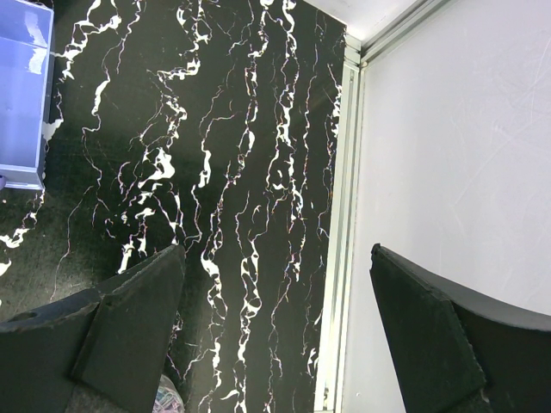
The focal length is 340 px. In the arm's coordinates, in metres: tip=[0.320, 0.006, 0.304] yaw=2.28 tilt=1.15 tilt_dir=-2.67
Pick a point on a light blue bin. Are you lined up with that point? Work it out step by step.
Light blue bin: pixel (26, 21)
Going straight down, the gripper lands at: (167, 274)
Error right in the image ~ -0.164 m
Error up in the image ~ 0.250 m
Image right, in the arm's axes = (cos(yaw), sin(yaw)) = (cos(2.28), sin(2.28)) = (-0.651, 0.759)
Image up, in the arm's axes = (-sin(yaw), cos(yaw)) = (-0.759, -0.651)
Move = error right * image right + error up * image up = -0.164 * (-0.651, 0.759) + 0.250 * (-0.759, -0.651) = (-0.083, -0.287) m
Target = tip + move = (0.320, 0.006) + (-0.083, -0.287) = (0.237, -0.281) m
Length of the move = sqrt((-0.083)**2 + (-0.287)**2) = 0.299 m
Lined up (within 0.02 m)? 0.299 >= 0.02, so no
